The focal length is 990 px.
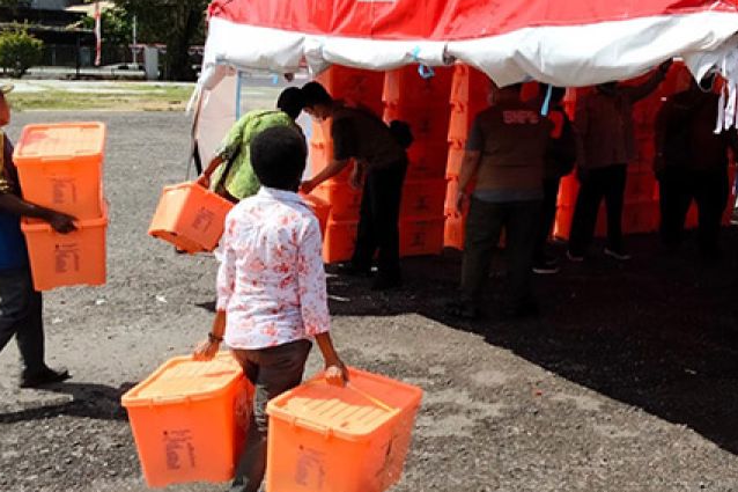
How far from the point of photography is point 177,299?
767cm

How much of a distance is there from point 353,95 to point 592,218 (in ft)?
8.23

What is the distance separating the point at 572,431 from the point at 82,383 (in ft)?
9.19

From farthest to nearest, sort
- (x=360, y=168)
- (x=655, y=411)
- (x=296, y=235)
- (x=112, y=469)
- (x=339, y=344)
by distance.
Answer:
(x=360, y=168)
(x=339, y=344)
(x=655, y=411)
(x=112, y=469)
(x=296, y=235)

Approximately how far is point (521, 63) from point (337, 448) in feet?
8.40

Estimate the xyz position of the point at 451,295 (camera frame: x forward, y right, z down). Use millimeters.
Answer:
(7927, 668, 402)

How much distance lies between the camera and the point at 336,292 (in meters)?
7.97

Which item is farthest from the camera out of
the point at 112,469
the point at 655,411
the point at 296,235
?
the point at 655,411

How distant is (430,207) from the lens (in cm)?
921

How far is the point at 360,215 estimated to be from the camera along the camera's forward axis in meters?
8.64

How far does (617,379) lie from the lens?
19.9 feet

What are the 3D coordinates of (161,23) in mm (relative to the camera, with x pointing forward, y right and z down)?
(42449, -8745, -9371)

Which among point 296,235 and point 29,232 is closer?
point 296,235

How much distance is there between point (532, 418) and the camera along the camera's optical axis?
5395 millimetres

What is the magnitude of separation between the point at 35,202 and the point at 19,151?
268 millimetres

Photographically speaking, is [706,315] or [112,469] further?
[706,315]

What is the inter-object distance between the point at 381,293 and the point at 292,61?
6.41 feet

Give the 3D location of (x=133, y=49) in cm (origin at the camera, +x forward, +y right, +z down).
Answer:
(4805, -1122, -938)

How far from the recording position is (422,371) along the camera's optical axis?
20.3 ft

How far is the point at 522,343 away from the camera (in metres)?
6.73

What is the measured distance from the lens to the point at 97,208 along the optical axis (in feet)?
17.2

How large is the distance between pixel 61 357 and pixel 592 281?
4.50 m

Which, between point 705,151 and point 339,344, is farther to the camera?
point 705,151
